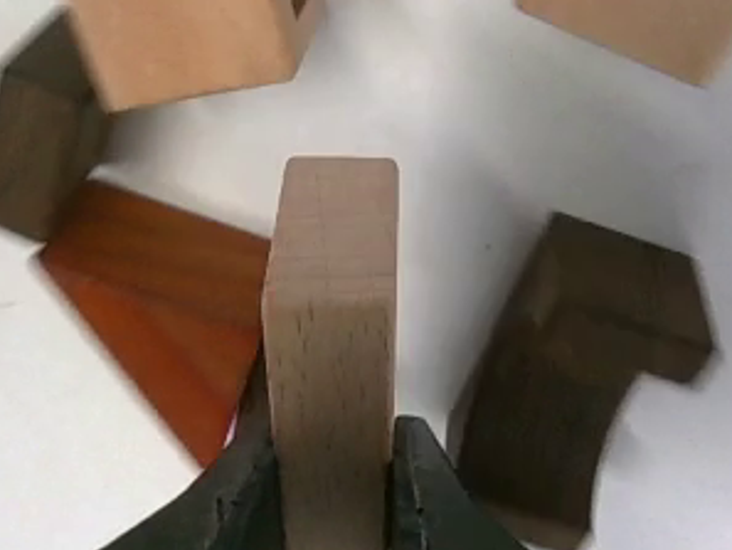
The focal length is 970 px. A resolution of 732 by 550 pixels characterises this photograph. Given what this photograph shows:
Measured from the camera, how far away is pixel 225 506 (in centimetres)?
10.2

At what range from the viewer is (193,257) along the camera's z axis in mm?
180

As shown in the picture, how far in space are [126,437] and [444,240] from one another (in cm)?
9.5

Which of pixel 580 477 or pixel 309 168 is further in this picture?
pixel 580 477

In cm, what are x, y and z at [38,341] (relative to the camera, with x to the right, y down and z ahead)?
(-7.3, 1.5, 21.7)

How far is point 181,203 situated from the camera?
0.192 meters

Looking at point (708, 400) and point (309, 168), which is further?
point (708, 400)

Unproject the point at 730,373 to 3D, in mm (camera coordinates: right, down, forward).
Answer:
(75, 20, 199)

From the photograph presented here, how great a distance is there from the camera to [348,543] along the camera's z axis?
92 mm

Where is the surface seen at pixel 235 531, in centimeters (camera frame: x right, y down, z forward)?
(-1.3, 2.6, 9.6)

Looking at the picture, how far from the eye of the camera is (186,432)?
0.187 meters

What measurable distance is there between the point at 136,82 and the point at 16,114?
0.074 feet

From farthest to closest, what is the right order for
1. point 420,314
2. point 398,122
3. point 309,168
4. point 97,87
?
point 420,314, point 398,122, point 97,87, point 309,168

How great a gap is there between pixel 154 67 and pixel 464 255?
0.243 feet

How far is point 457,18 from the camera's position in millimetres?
165

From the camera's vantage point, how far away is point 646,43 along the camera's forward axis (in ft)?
0.436

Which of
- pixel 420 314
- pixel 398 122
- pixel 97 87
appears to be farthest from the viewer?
pixel 420 314

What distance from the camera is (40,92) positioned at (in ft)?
0.494

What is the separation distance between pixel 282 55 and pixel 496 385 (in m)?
0.081

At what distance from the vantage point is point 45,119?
0.153m

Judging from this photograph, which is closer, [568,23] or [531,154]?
[568,23]

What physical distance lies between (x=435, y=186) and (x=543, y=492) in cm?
6.4
